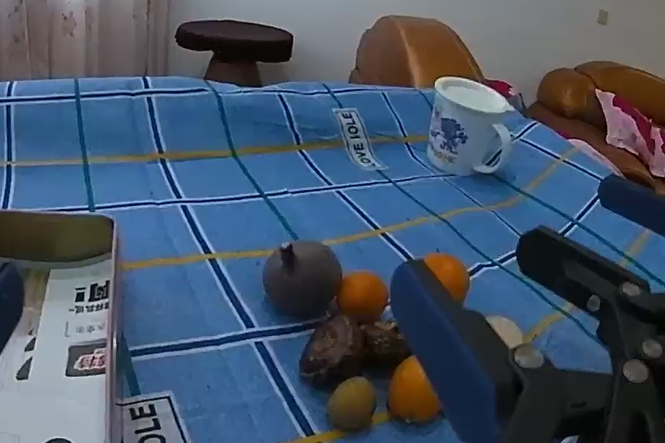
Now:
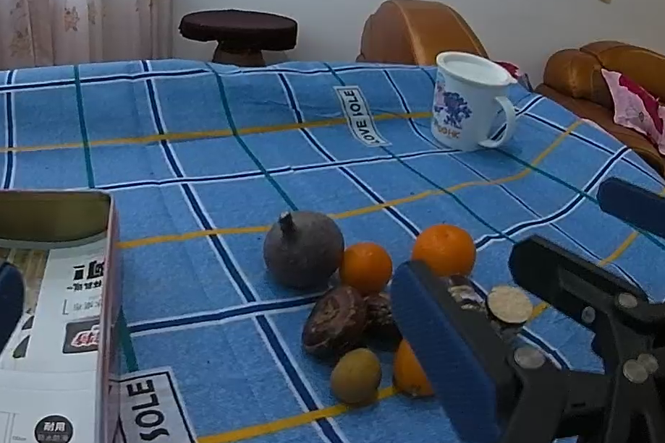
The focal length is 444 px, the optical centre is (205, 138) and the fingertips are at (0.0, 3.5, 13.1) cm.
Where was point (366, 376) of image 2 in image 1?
[362, 402]
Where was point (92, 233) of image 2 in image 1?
[94, 255]
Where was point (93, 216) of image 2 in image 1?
[95, 238]
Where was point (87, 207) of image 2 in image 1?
[89, 229]
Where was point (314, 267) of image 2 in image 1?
[312, 294]
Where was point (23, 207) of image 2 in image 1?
[25, 226]
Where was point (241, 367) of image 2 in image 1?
[241, 393]
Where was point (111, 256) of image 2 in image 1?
[114, 279]
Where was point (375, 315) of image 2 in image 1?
[371, 344]
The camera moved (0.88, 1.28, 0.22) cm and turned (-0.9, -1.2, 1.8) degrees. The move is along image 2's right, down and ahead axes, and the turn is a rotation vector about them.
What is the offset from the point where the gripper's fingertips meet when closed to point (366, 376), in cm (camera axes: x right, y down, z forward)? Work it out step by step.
In image 1: (362, 402)
Lens distortion: too large to triangulate
Depth by eye ≈ 18.1 cm
Right of the camera ≈ 7.8 cm
Down from the camera ≈ 11.4 cm
Offset = (right, down, depth) - fingertips = (7.8, 11.4, 18.1) - (0.0, 3.5, 13.1) = (7.8, 7.9, 5.0) cm
Between the fingers? no
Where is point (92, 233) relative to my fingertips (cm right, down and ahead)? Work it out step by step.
In image 1: (94, 255)
Lens distortion: too large to triangulate
Depth by eye ≈ 29.1 cm
Right of the camera ≈ -7.7 cm
Down from the camera ≈ 6.5 cm
Offset = (right, down, depth) - fingertips = (-7.7, 6.5, 29.1) - (0.0, 3.5, 13.1) = (-7.7, 3.0, 16.0) cm
Between the fingers? no
